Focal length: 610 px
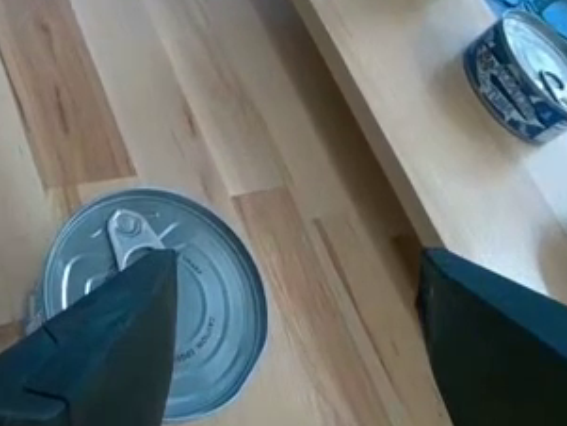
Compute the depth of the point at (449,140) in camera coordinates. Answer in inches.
That's 13.7 inches.

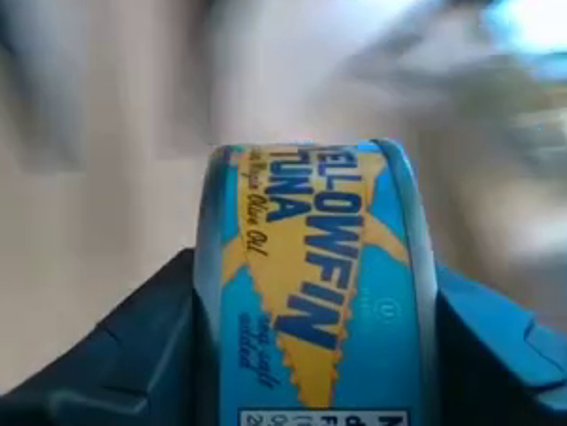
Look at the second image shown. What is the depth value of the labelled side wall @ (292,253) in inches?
3.4 inches from the camera.

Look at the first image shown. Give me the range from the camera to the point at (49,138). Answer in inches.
The point at (49,138) sits about 10.1 inches away.

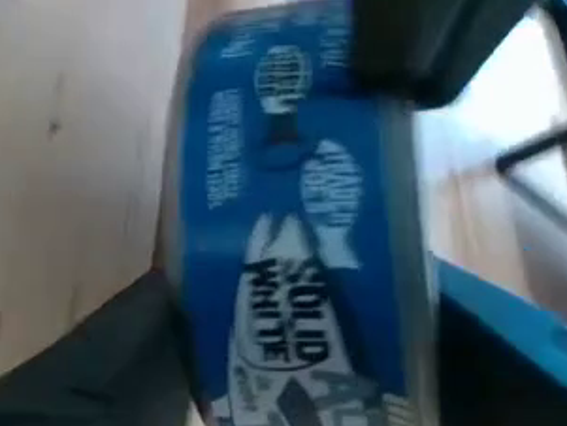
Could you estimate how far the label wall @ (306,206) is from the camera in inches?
Somewhere near 3.0 inches.

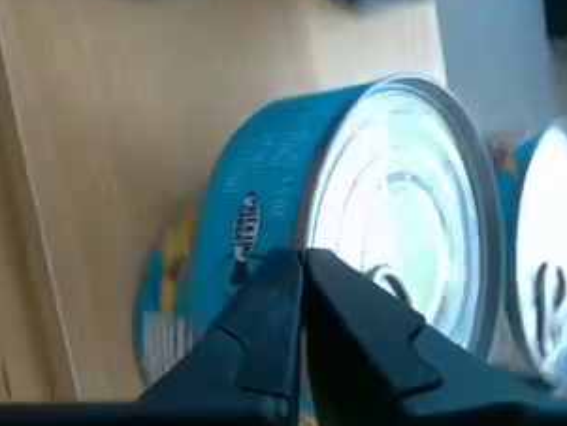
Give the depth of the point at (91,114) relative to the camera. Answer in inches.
Approximately 6.2 inches.

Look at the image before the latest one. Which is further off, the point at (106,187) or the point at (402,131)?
It's the point at (106,187).

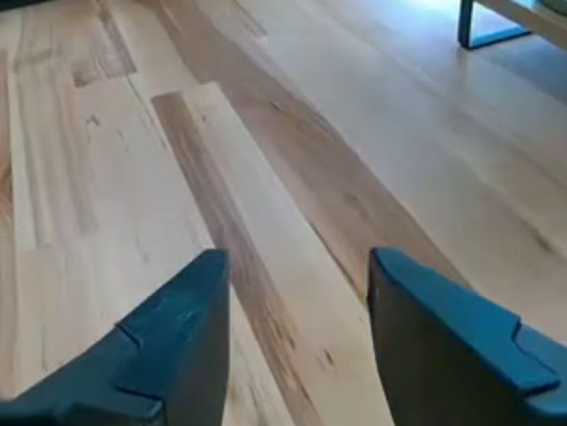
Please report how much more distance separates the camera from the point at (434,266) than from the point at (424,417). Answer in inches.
6.9 inches farther.

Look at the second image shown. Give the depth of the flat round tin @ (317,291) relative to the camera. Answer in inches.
Roughly 3.3 inches from the viewpoint.

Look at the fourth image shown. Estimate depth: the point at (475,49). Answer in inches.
Somewhere near 81.8 inches.

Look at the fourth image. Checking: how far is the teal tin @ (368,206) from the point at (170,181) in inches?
Roughly 2.6 inches.

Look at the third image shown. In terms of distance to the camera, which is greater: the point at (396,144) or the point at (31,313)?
The farther one is the point at (31,313).

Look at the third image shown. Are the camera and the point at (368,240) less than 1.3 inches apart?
No.

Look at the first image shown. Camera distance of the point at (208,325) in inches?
Somewhere near 8.9 inches.

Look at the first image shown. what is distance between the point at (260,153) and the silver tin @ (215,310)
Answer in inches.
Roughly 4.6 inches.

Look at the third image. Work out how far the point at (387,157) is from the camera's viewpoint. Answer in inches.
I'd estimate 3.0 inches.

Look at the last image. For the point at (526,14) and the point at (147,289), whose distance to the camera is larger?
I think the point at (526,14).

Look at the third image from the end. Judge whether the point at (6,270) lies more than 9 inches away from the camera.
No.

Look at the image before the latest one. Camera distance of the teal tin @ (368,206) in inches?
Roughly 5.2 inches from the viewpoint.

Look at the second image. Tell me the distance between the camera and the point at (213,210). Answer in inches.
Estimated at 3.6 inches.

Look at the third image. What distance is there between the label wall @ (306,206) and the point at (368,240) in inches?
Estimated: 0.3 inches.

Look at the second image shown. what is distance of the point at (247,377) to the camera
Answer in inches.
Around 3.1 inches.

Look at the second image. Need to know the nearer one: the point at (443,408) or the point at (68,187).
I'd say the point at (443,408).

